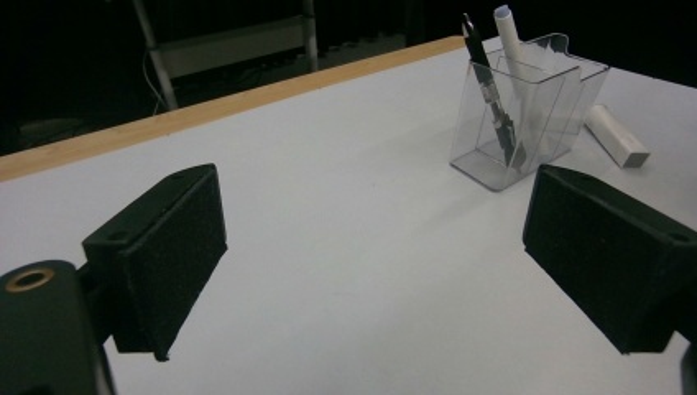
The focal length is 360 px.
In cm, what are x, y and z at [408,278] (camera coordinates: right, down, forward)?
(4.2, 5.6, 24.8)

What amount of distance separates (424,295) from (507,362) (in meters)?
0.06

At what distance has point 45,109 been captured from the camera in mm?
1613

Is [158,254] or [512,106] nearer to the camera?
[158,254]

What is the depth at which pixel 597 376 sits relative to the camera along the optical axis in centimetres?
19.7

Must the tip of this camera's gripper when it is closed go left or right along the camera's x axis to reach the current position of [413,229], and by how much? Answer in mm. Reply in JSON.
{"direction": "right", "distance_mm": 42}

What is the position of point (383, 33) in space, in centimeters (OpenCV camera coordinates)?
(27.7, -128.3, 278.4)

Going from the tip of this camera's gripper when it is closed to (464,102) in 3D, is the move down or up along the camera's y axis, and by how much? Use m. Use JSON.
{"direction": "up", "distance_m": 0.083}

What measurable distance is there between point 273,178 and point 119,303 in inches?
10.89

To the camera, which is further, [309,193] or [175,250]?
[309,193]

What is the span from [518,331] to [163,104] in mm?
1868

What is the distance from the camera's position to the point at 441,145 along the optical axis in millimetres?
377

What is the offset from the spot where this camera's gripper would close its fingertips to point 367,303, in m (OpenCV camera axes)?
(0.003, 0.067, 0.122)

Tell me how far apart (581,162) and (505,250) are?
0.16 m

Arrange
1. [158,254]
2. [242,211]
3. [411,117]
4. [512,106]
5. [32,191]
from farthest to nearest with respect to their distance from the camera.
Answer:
[411,117] → [32,191] → [242,211] → [512,106] → [158,254]

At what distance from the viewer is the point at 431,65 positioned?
55.6 centimetres

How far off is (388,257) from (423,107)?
249 mm

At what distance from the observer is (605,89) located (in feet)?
1.56

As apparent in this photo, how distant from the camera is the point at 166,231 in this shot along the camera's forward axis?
0.07m

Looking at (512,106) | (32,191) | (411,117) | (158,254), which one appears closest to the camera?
(158,254)

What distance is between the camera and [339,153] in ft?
1.21

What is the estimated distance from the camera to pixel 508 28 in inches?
11.40

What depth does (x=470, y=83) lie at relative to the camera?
291mm

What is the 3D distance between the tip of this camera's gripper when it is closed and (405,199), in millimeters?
204

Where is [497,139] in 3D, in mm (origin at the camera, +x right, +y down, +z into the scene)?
(123, -49, 295)

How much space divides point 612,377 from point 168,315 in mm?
233

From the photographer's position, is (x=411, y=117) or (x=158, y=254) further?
(x=411, y=117)
